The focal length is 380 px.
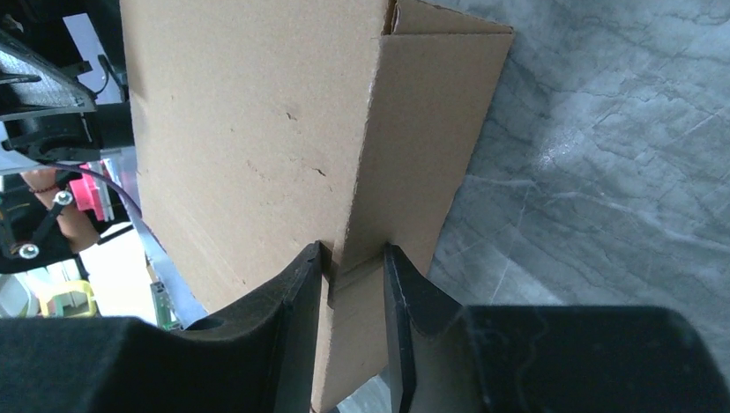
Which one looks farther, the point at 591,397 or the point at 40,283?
the point at 40,283

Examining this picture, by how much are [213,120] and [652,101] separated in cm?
17.7

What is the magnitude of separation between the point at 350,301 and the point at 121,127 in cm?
51.4

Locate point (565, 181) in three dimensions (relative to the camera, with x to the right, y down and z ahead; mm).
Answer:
(67, -8, 127)

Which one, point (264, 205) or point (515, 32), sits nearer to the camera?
point (515, 32)

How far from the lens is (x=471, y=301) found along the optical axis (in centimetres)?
17.3

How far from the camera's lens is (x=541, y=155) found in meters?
0.131

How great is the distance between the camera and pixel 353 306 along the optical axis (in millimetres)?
151

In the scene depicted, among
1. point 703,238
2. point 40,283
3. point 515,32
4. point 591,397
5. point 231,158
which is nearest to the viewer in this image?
point 591,397

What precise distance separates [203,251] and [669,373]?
0.860 ft

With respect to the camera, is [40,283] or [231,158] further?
[40,283]

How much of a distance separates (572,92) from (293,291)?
10.3cm

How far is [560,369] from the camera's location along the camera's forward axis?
3.0cm

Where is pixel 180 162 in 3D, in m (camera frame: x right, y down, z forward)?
(-0.118, -0.028, 0.245)

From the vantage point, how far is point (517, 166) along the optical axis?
0.139m

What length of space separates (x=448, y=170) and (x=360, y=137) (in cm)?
5.1

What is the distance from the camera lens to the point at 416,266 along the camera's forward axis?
176 mm

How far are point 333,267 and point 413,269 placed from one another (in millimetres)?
36

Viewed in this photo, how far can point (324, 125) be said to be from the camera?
0.122 metres

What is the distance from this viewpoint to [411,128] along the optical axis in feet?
0.385

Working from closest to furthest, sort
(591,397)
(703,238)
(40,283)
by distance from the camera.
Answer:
(591,397) < (703,238) < (40,283)

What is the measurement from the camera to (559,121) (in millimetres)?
123

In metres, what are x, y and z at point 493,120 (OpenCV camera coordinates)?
(0.048, -0.032, 0.141)
